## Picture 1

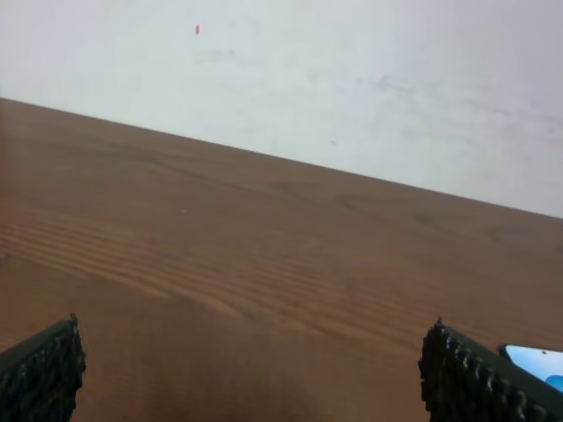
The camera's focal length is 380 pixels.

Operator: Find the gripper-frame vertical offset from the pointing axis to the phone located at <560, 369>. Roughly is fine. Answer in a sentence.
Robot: Looking through the wrist camera, the vertical separation between the gripper's forward line and the phone located at <560, 369> is 19 centimetres down.
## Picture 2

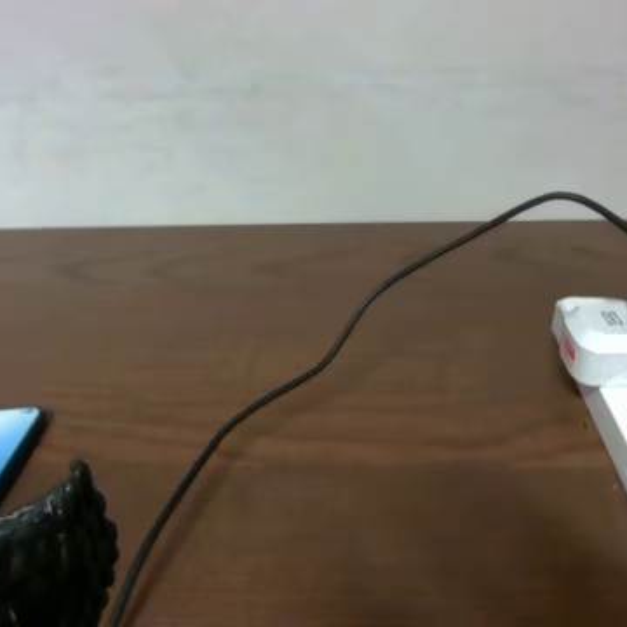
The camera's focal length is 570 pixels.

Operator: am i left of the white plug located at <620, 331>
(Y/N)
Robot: Y.
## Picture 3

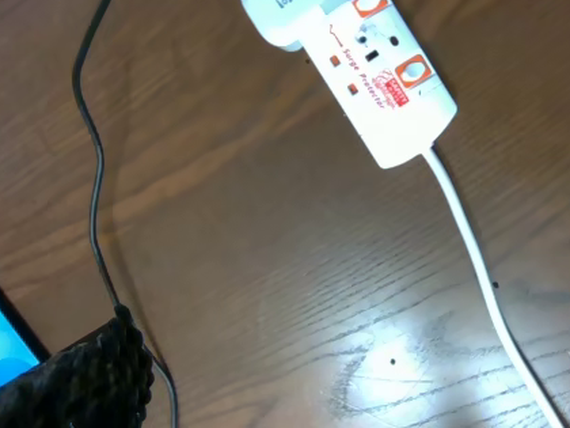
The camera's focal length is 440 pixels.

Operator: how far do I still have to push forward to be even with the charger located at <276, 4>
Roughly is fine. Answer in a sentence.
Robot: In the gripper's forward direction, the gap from the tips to the charger located at <276, 4> measures 21 centimetres.
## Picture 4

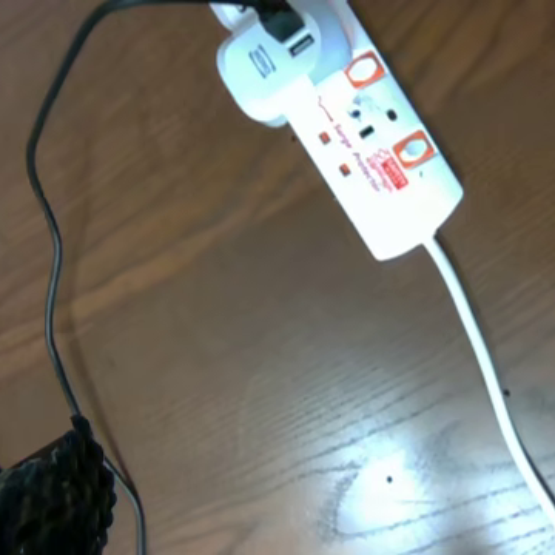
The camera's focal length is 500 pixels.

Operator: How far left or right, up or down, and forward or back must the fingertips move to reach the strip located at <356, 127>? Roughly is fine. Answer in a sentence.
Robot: Seen from the gripper's frame, the fingertips reach the strip located at <356, 127> by moving 1 centimetre right, 3 centimetres up and 23 centimetres forward.
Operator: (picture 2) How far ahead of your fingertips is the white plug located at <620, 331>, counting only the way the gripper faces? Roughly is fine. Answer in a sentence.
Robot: Looking down the gripper's axis, the fingertips are behind the white plug located at <620, 331> by 22 centimetres.
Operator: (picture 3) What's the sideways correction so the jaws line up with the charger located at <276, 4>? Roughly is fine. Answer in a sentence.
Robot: With respect to the gripper tips, the lateral displacement of the charger located at <276, 4> is 4 centimetres left.
